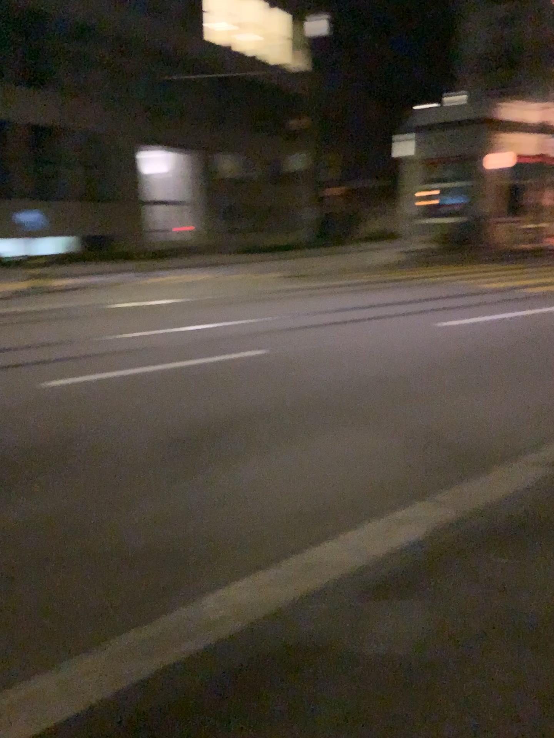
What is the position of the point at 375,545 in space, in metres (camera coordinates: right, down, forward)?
(0.50, 0.92, 3.10)

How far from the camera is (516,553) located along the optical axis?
115 inches

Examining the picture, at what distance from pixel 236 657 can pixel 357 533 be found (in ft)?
3.69

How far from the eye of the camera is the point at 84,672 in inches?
90.7

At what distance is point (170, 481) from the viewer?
416 cm

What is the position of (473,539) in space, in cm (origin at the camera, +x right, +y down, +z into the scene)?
(98, 89, 309)

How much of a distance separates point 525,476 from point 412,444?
39.5 inches

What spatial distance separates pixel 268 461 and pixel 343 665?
2281 mm

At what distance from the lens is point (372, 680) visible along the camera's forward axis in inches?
85.7

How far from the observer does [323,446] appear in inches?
183

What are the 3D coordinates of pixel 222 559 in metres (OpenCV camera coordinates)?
(-0.27, 1.02, 3.18)

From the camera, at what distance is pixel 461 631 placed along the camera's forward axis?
2.40 m

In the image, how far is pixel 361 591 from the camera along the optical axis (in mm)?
2713

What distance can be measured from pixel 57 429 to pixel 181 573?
92.0 inches

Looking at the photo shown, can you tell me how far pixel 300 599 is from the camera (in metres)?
2.68

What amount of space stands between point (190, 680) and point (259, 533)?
1.27 meters

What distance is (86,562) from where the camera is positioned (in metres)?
3.17
